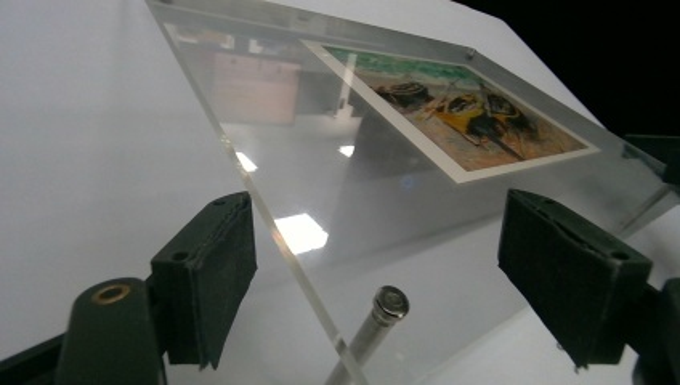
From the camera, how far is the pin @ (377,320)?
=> about 6.7 cm
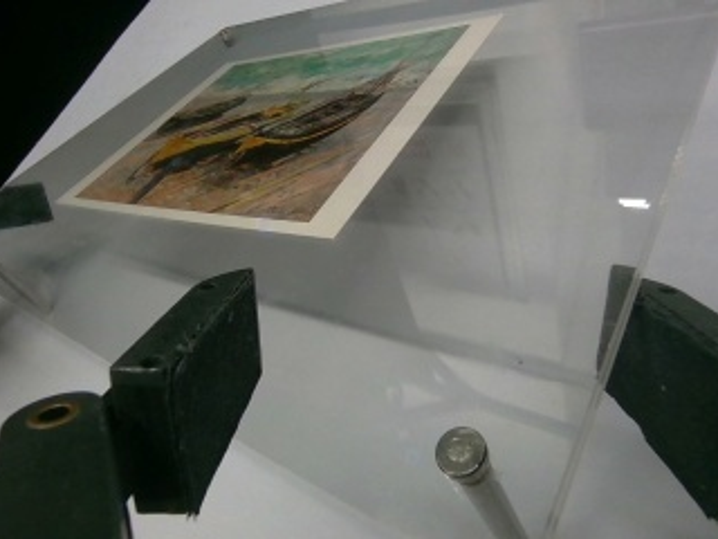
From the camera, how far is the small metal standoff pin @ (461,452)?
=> about 7.0 cm
